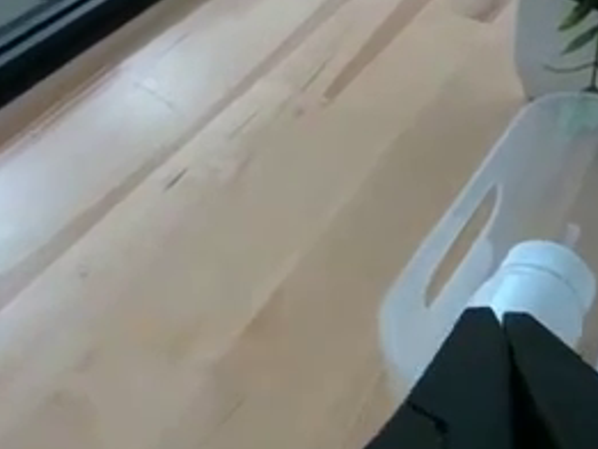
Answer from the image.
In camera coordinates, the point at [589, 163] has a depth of 291 mm.
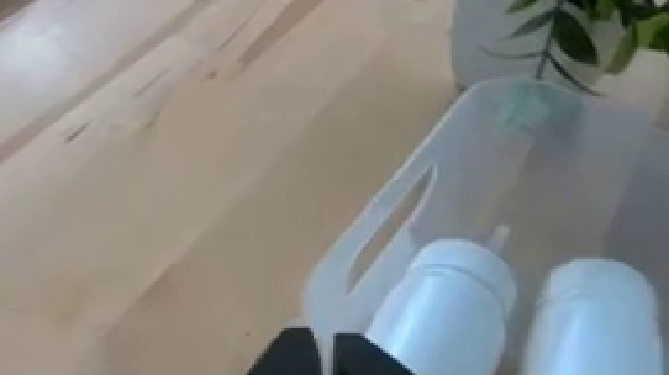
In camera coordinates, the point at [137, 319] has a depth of 277 mm.
